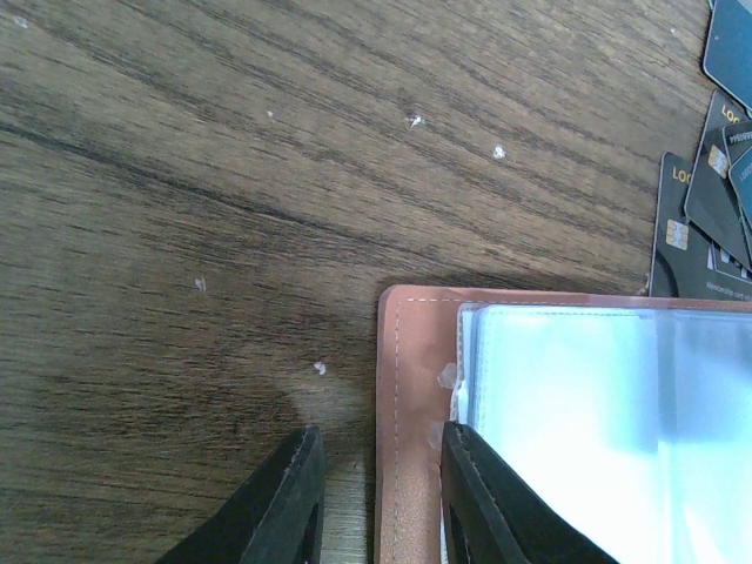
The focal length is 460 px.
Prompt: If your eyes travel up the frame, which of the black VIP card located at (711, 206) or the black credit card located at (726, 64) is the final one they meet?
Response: the black credit card

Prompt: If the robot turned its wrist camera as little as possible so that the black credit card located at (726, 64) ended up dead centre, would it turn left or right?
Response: right

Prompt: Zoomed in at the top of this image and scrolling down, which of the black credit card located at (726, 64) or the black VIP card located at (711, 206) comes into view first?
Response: the black credit card

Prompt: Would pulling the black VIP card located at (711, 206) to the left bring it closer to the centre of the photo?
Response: yes

